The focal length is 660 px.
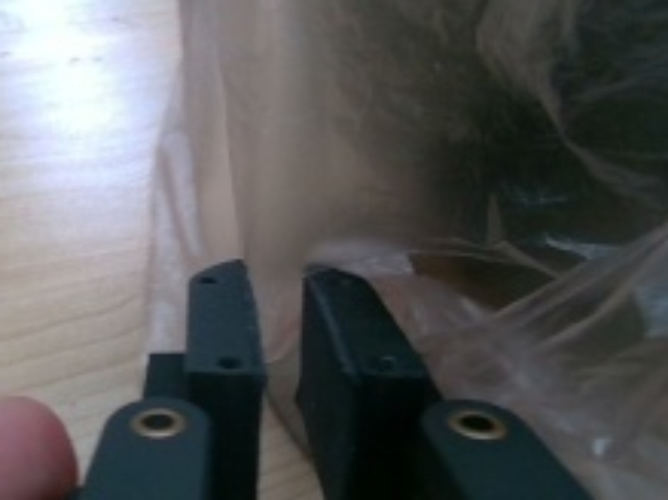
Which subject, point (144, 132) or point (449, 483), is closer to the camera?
point (449, 483)

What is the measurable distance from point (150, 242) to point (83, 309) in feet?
0.115

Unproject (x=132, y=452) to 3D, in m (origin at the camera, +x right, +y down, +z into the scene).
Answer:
(-0.020, 0.020, 0.063)

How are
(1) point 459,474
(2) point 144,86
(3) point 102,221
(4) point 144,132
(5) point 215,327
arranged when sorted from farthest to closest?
(2) point 144,86, (4) point 144,132, (3) point 102,221, (5) point 215,327, (1) point 459,474

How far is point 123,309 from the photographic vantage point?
19.2 centimetres

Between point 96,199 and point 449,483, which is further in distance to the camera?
point 96,199

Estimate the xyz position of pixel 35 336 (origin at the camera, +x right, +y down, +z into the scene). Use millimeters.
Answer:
(-86, 25, 178)

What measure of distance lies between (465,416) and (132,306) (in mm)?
140

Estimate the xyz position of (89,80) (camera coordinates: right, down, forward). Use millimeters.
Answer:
(-104, -73, 273)

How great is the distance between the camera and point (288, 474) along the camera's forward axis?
168mm

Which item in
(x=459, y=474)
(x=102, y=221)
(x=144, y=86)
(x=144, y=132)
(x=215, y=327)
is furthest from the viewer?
(x=144, y=86)

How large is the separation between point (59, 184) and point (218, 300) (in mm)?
155

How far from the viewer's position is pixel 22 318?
7.15 inches

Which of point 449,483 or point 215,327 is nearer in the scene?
point 449,483

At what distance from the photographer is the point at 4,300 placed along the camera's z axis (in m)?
0.185

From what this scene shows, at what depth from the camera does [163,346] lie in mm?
186

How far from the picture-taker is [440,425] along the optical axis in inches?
2.92

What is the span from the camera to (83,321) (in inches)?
7.32

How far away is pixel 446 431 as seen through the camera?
0.073m

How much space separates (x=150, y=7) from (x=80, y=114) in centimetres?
9.8

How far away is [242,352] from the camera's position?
8.1 centimetres

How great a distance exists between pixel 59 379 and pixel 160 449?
122 millimetres

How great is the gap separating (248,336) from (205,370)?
1.0 cm
